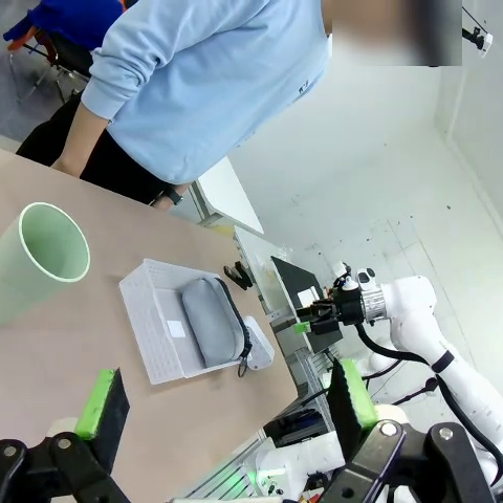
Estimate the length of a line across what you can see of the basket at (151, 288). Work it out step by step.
True size ≈ 22.8 cm
Edges: (164, 263), (191, 376)
Size in the image = sqrt((191 - 164)^2 + (376 - 263)^2) = 116 px
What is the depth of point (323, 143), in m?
2.817
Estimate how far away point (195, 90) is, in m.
0.710
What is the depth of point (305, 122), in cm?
251.4
